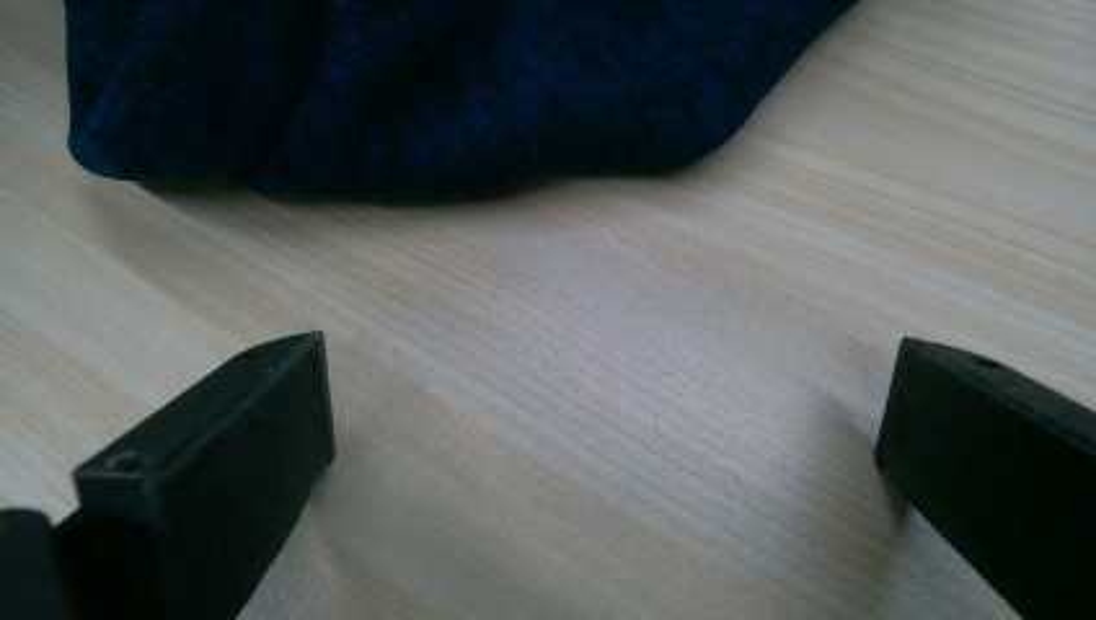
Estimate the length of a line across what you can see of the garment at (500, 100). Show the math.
Physical size ≈ 15.0 cm
Opposite edges: (71, 100), (761, 100)
Size in pixels = 761 - 71 = 690 px
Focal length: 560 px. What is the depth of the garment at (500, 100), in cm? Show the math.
Distance = focal length × physical size / size in pixels = 560 × 15.0 / 690 = 12.2 cm
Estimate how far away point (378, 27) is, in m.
0.108
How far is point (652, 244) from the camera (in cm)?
11.9
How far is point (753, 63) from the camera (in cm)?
13.0
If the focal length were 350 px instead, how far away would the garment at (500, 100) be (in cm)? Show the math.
Distance = focal length × physical size / size in pixels = 350 × 15.0 / 690 = 7.6 cm
